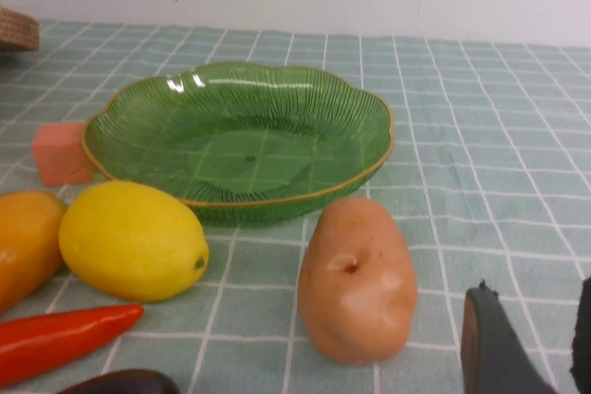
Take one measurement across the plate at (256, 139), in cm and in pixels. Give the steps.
Real span ≈ 23.9 cm
Opposite edges: (82, 143), (393, 143)
Apparent span = 393 − 82 = 311 px
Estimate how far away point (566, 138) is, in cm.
50.6
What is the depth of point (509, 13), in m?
0.726
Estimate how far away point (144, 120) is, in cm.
46.1
